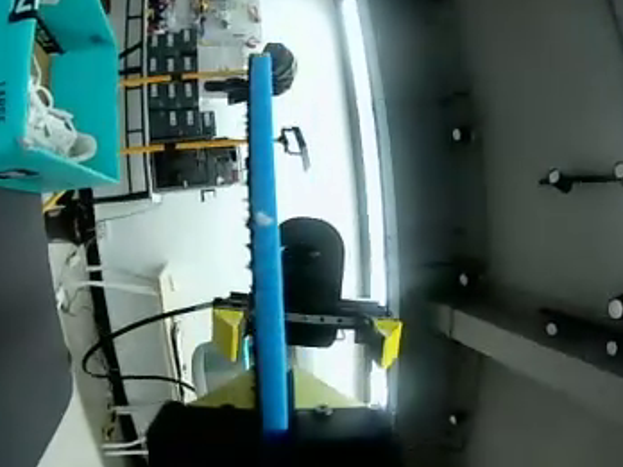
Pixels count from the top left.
[request] depth check: point 430,287 vs point 276,49, which is farther
[reply] Point 430,287
[request] How far is point 154,50 from point 430,287?
[reply] 10.4 feet
[request] Depth of point 154,50 from the viewer?
[reply] 8.0 feet
[request] From the camera, how far is point 400,392?
[reply] 11.5 feet
[request] Give the depth of point 570,367 relative to the camera.
[reply] 5.9 feet
[request] Estimate the camera's range to point 468,310.
[reply] 9.8 feet
[request] what is distance of point 151,24 to the camera
[reply] 8.1 feet
